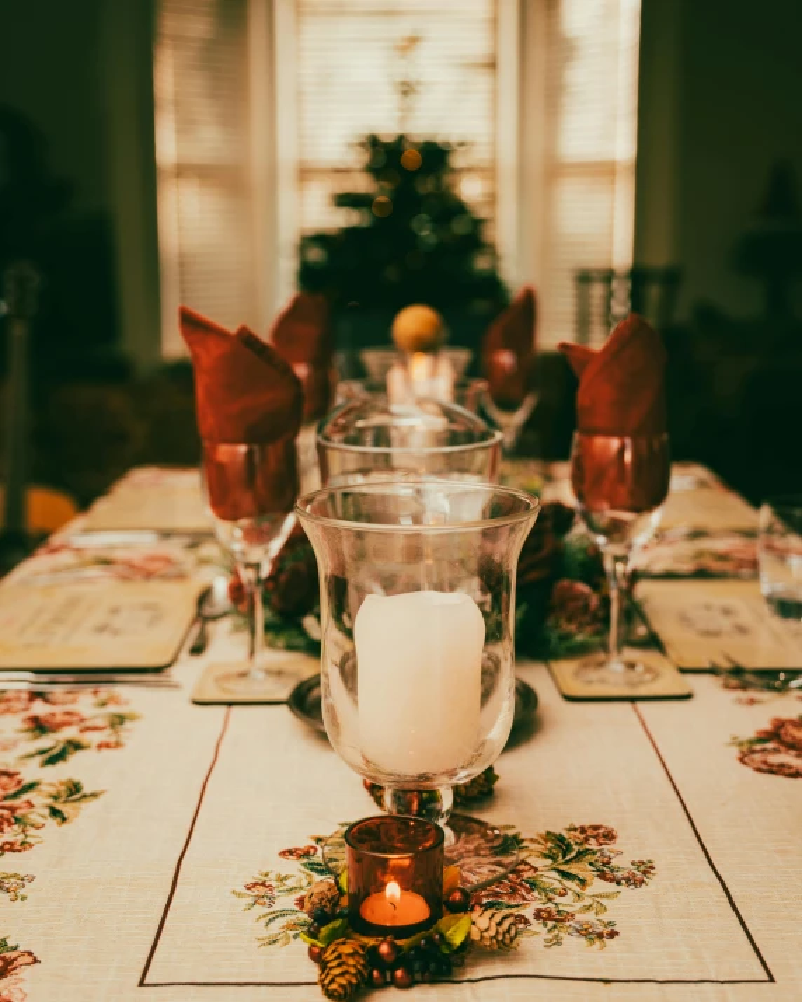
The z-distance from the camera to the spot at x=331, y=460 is 1.75 m.
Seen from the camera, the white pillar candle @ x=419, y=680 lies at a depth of 1.30 m.
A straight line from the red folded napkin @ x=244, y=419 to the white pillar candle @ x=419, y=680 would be 0.45 m long.
